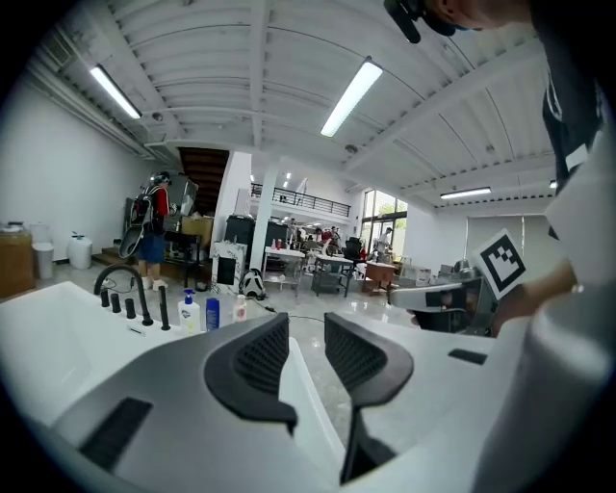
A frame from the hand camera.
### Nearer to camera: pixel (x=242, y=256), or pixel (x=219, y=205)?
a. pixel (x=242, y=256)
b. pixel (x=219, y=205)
a

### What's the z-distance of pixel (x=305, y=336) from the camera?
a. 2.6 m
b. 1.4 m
b

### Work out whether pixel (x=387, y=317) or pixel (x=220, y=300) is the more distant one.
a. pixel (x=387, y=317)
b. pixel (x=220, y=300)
a

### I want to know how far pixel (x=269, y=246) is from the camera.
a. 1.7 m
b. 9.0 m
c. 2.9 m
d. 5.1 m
c

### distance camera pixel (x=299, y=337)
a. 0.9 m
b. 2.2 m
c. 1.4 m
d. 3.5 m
c

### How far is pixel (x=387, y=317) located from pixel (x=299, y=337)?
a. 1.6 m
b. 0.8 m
a

